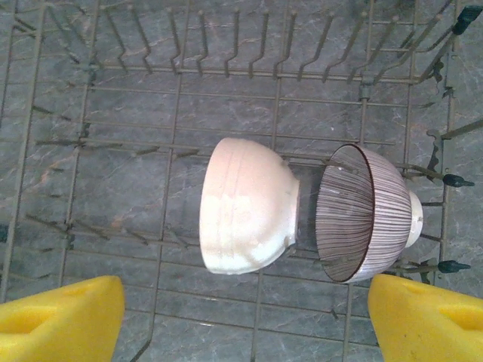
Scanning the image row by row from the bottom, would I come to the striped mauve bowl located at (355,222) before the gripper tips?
No.

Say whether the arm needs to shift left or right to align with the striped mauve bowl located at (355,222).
Hmm, right.

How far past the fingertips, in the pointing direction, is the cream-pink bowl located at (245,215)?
Still 10 cm.

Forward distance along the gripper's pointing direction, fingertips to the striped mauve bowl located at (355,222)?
Roughly 16 cm.

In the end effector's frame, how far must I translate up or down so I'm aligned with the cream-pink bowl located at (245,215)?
Go 4 cm down.

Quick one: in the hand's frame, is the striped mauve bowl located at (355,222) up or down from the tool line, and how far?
You'd move 9 cm down.

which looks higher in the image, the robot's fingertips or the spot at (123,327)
The robot's fingertips are higher in the image.

